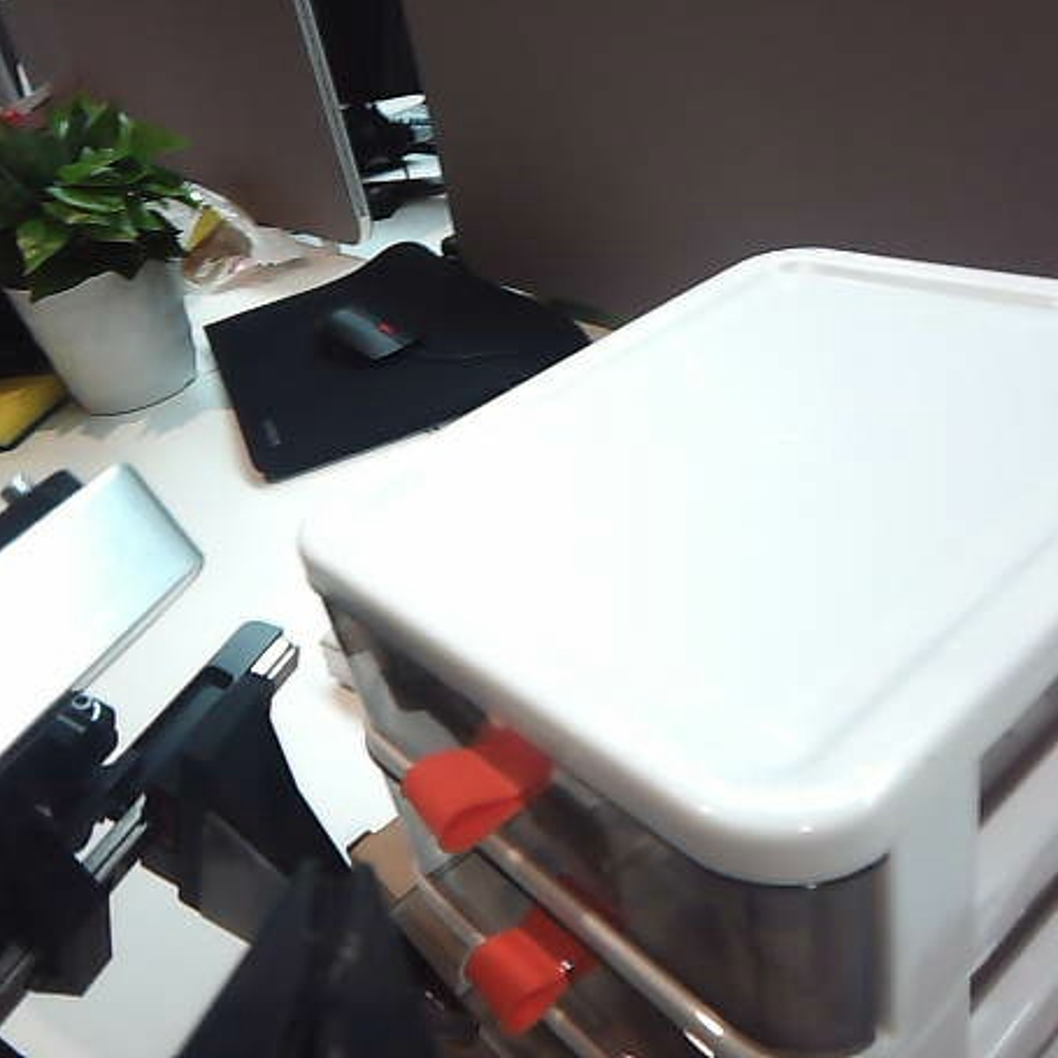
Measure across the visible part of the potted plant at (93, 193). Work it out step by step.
Physical size ~ 19.1 cm
Edge pixels: (13, 300), (146, 124)
Size in the image = sqrt((146 - 13)**2 + (300 - 124)**2) = 221 px
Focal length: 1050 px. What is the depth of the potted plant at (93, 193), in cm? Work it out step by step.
Depth = focal length * physical size / size in the image = 1050 * 19.1 / 221 = 90.7 cm
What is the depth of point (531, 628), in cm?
17.4
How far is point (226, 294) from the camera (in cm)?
121.6
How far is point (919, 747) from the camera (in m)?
0.140
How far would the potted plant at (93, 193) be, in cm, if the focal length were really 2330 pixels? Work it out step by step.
Depth = focal length * physical size / size in the image = 2330 * 19.1 / 221 = 201.4 cm
